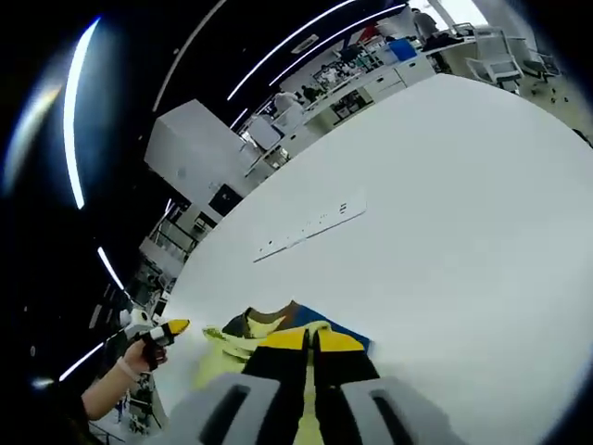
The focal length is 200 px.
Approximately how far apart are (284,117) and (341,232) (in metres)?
2.117

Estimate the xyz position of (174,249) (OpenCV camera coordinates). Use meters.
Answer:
(-4.006, 0.413, 4.861)

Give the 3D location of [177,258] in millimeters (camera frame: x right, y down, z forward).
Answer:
(-3872, 655, 4824)

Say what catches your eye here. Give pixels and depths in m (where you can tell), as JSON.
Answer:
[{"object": "long marking", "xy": [310, 222], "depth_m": 0.384}, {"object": "garment", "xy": [243, 341]}, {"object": "counter", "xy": [463, 232], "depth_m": 0.154}]

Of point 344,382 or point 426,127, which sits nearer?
point 344,382

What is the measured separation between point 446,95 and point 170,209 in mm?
6345

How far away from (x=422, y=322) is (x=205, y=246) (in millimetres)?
1374

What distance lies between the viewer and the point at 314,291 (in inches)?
10.30

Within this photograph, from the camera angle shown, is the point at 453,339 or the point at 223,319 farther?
the point at 223,319

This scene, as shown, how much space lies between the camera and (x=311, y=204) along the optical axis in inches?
17.14

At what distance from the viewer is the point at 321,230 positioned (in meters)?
0.340

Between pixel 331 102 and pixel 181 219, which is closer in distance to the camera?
pixel 331 102

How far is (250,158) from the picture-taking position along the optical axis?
2.346m

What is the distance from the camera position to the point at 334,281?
249 millimetres

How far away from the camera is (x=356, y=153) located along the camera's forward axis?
0.450 meters

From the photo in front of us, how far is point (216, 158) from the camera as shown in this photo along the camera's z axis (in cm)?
247.2

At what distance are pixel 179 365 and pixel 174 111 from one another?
3.295 m

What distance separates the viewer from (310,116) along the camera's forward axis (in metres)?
1.938
